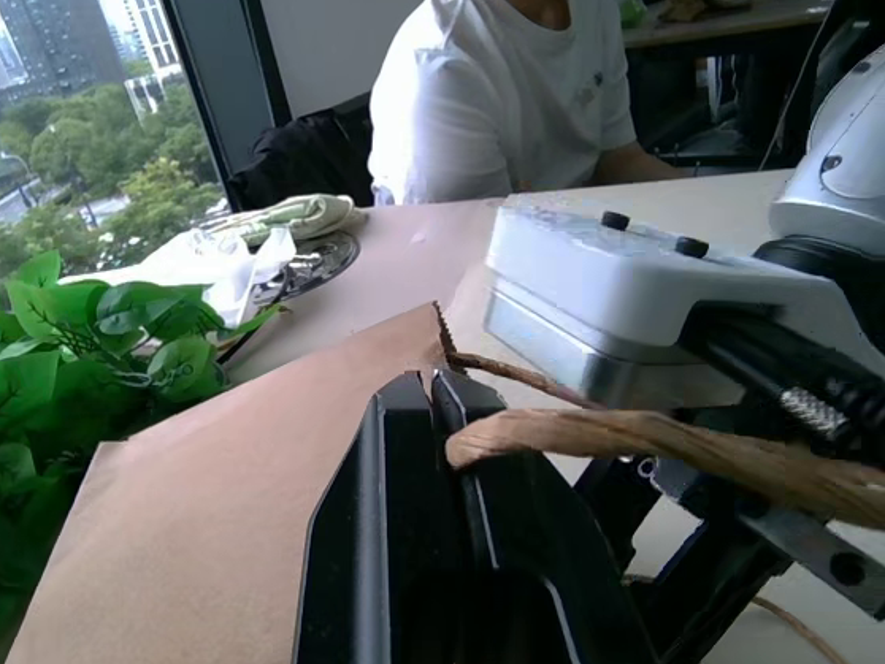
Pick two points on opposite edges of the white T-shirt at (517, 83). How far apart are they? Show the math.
True size ≈ 36.6 cm
Edges: (374, 94), (627, 76)
Size in the image = √((627 − 374)² + (94 − 76)²) = 254 px
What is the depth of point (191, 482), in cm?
18.1
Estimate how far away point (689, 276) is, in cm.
10.4
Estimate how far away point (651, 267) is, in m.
0.10
